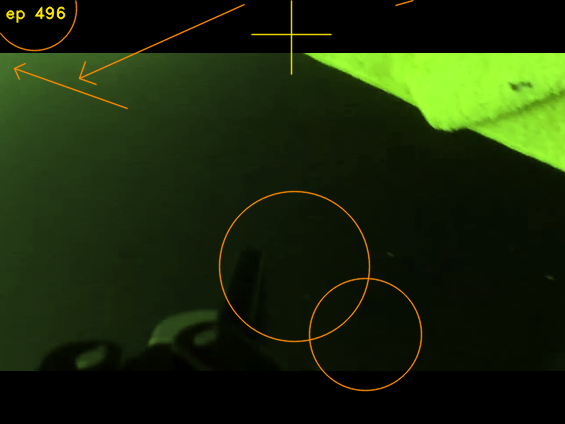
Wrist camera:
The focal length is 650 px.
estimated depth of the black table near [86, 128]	0.421 m.
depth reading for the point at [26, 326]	0.529 m.
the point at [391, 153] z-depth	0.345 m.
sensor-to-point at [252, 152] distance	0.380 m.
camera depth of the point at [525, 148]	0.316 m.
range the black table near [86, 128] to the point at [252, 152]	0.116 m.
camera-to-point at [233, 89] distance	0.367 m.
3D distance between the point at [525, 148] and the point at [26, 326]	0.405 m.
